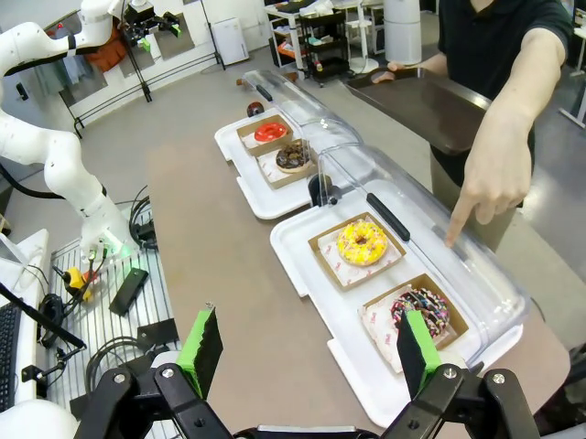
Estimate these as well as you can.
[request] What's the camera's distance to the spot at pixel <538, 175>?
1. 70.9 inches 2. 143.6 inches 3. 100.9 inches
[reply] 1.
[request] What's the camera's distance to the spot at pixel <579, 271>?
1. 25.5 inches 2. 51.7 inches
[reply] 2.
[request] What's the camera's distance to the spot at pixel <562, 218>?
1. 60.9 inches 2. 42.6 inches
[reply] 1.
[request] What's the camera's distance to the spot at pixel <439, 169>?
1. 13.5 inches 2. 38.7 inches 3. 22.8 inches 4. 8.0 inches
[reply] 2.
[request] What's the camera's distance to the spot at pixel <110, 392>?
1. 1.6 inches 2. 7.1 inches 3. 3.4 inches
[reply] 3.
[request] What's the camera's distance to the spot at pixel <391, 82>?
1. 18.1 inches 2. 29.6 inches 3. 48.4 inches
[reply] 2.
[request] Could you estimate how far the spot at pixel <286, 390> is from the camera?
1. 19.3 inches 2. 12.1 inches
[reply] 1.
